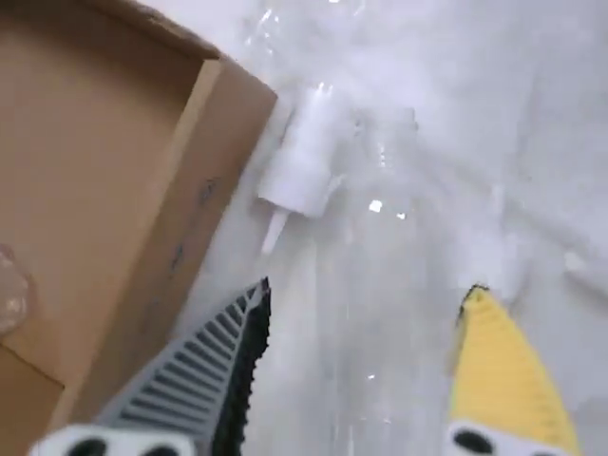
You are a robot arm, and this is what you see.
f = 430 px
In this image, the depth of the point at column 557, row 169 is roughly 14.8 cm.
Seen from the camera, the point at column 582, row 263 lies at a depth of 14.8 cm.
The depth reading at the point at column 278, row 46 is 17.1 cm.
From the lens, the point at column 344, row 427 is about 17.1 cm away.
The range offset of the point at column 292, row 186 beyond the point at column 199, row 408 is 7.5 cm.
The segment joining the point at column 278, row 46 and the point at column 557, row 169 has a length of 11.3 cm.
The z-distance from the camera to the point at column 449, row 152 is 15.6 cm.
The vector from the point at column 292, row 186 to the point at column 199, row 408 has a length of 9.2 cm.
